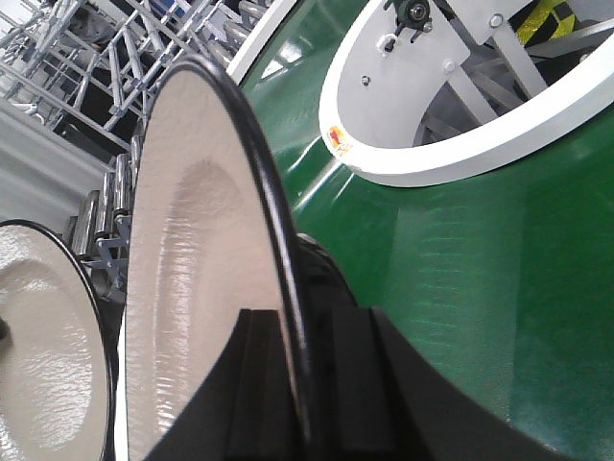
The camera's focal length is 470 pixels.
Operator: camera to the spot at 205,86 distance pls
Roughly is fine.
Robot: 16 cm
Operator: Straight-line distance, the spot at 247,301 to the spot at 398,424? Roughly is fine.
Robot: 11 cm
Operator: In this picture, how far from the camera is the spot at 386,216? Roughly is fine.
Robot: 63 cm
